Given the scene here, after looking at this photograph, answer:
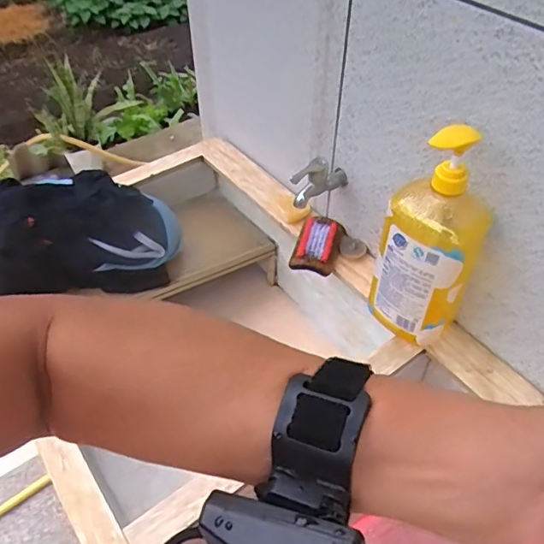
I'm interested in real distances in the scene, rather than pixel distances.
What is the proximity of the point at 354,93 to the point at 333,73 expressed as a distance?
0.046 metres

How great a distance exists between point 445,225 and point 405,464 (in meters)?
0.396

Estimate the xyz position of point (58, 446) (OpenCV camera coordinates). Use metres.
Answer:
(-0.239, 0.195, 0.577)

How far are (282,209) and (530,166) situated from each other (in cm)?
40.3

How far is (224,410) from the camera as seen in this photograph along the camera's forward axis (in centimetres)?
22.2

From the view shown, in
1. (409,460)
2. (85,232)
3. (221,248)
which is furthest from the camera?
(221,248)

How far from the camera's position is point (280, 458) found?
0.726 feet

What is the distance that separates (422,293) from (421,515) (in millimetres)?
419

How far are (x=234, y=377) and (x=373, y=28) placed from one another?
0.527 m

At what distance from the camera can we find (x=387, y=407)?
21.8cm

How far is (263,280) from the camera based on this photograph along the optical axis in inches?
40.21

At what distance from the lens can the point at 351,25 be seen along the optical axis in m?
0.636

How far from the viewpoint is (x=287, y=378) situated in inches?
9.09

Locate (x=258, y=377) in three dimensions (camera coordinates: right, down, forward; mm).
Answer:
(-6, 47, 229)

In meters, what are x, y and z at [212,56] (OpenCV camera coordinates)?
(-0.114, -0.411, 0.984)

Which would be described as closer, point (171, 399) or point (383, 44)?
point (171, 399)

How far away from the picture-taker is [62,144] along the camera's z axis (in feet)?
6.758

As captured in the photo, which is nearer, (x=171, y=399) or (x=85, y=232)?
(x=171, y=399)

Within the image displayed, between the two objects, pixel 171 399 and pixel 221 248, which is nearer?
pixel 171 399

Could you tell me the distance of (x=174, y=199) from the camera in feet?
3.304

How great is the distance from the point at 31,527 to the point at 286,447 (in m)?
1.317

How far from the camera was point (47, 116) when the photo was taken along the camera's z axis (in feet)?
6.742

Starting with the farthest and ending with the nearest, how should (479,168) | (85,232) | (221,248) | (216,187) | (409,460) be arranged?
(216,187) > (221,248) > (85,232) > (479,168) > (409,460)
